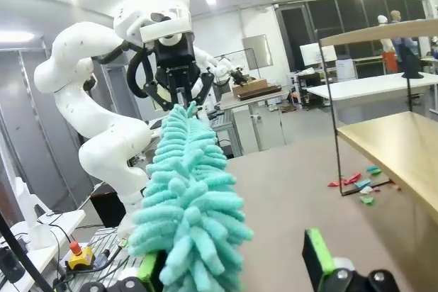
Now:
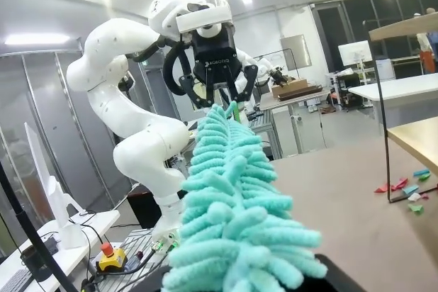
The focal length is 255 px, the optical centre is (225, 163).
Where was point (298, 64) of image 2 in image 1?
[259, 63]
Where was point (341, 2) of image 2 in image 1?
[305, 3]
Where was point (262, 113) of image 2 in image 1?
[223, 112]
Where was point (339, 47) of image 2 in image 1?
[301, 47]
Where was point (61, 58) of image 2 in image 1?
[25, 57]
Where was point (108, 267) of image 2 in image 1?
[77, 265]
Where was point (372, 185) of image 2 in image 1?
[326, 179]
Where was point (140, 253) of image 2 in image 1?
[107, 251]
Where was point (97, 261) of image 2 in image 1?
[66, 261]
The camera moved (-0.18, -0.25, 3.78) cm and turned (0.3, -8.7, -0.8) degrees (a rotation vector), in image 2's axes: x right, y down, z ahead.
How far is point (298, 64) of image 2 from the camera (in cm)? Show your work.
Match in image 1: (259, 63)
Lens distortion: too large to triangulate
Depth by eye ≈ 583.3 cm
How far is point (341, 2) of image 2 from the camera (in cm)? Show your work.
Match in image 1: (305, 3)
Lens distortion: too large to triangulate
Depth by eye ≈ 534.8 cm
